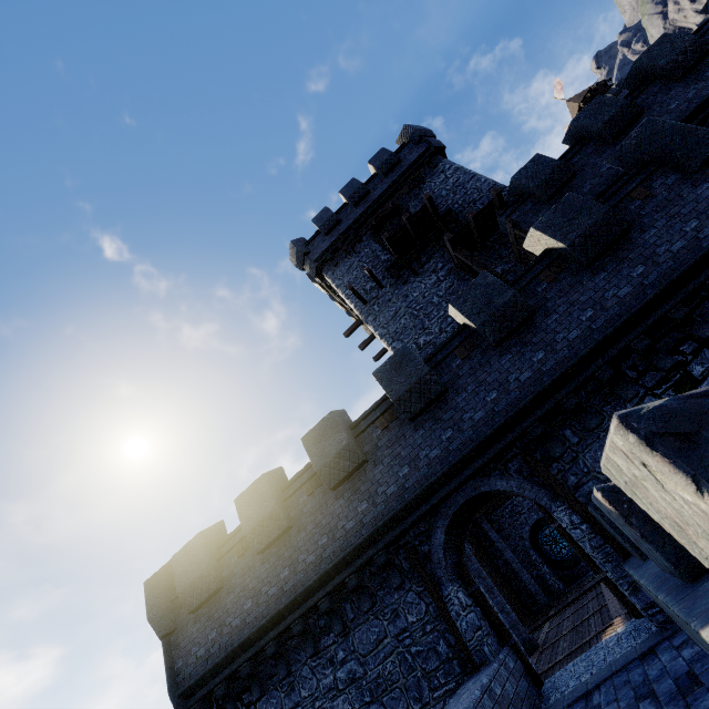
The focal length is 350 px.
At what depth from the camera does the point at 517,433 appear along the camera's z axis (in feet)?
27.7

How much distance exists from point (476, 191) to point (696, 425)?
19.9m

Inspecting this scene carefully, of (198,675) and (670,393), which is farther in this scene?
(198,675)

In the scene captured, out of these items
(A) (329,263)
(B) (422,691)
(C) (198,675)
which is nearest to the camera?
(B) (422,691)

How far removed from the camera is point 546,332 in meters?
8.94

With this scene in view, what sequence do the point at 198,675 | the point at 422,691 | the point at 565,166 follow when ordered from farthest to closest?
the point at 565,166, the point at 198,675, the point at 422,691

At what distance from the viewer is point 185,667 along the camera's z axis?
34.0ft

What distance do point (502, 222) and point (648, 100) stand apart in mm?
6361

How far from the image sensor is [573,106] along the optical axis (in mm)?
63219

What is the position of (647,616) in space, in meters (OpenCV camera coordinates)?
(5.32, 4.75, 6.43)

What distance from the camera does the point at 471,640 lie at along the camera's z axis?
751 cm

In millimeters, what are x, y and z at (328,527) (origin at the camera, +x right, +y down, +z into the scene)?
(-722, 4807, 9828)

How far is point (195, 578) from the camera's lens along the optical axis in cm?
1080

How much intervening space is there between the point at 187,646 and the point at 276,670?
3.11 meters

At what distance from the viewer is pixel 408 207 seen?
68.2 feet

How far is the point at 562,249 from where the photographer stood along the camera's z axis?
9305 millimetres

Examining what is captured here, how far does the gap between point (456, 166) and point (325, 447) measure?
17620mm

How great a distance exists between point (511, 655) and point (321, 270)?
19.6m

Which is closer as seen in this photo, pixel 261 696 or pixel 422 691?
pixel 422 691

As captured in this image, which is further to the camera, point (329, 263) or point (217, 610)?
point (329, 263)

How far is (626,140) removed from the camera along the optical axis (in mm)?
9648

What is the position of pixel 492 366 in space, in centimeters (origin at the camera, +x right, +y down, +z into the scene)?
(362, 31, 930)

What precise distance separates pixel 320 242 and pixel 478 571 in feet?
63.1
